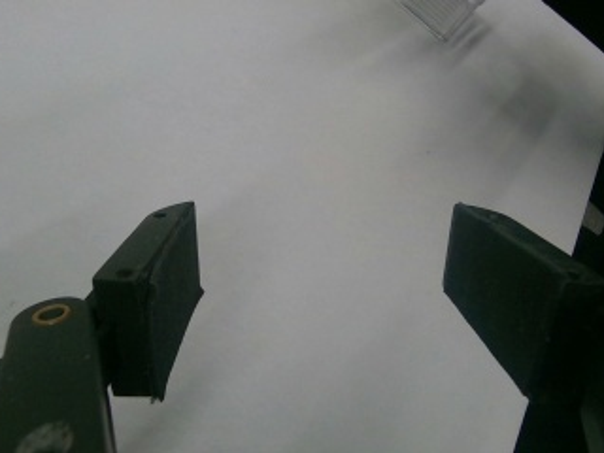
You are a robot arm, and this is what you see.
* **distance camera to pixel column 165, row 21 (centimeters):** 22.1
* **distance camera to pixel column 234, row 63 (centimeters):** 22.9
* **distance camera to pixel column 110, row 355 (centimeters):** 7.1
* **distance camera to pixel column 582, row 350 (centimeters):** 7.5
